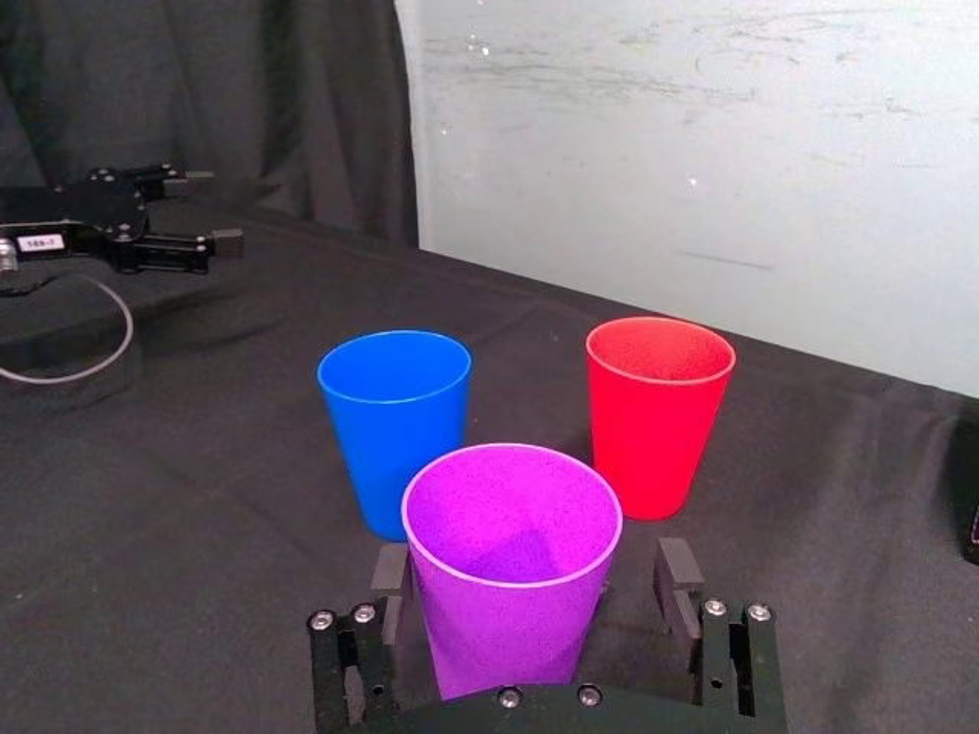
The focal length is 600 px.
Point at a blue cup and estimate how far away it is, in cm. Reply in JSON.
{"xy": [395, 386], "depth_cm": 28.9}
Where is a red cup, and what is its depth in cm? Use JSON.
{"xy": [647, 454], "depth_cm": 26.0}
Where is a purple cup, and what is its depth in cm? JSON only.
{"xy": [511, 523], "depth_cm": 20.5}
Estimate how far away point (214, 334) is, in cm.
46.9
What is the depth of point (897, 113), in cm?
57.4
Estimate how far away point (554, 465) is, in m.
0.193
